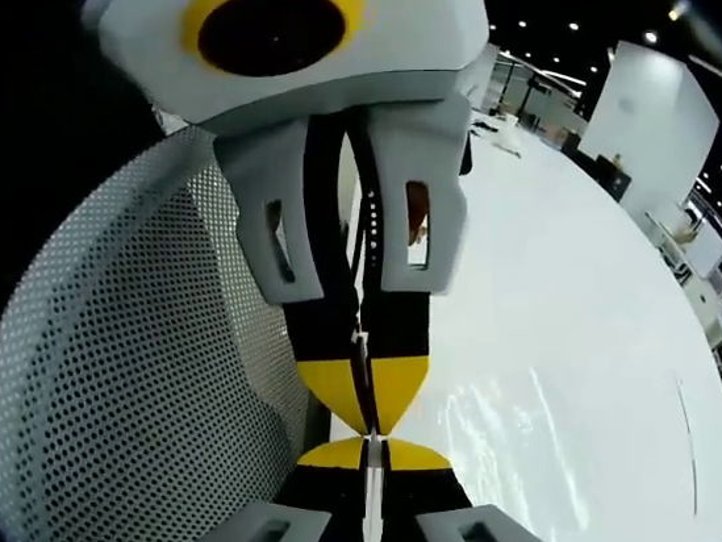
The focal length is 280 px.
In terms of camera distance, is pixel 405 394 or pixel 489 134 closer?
pixel 405 394

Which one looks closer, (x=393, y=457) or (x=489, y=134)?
(x=393, y=457)

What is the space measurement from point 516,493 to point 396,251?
0.201m

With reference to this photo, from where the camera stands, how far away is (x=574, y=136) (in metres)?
2.035

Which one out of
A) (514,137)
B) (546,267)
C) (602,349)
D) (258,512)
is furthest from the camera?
(514,137)

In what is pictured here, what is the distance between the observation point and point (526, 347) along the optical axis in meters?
0.228

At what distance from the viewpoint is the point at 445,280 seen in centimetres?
8.5

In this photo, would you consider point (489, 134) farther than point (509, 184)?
Yes

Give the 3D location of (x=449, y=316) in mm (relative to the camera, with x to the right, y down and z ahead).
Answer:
(81, 41, 243)

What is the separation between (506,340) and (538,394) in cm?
6.1

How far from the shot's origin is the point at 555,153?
1207 millimetres

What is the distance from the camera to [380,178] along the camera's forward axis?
0.253 ft

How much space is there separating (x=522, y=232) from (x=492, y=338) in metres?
0.242

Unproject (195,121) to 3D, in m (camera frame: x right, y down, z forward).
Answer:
(-0.044, -0.042, 0.057)

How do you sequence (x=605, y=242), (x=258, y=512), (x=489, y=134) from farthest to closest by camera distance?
(x=489, y=134), (x=605, y=242), (x=258, y=512)

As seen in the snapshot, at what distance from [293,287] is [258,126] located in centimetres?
5.4

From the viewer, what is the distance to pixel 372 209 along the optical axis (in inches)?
3.27

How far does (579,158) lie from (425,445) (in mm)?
2848

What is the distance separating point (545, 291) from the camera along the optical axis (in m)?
0.294

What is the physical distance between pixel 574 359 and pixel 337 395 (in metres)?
0.275

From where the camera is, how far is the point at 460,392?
0.189m

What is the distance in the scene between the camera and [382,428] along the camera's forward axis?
4.04 inches

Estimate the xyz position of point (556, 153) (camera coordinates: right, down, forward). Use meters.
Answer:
(1.117, -0.730, 1.218)
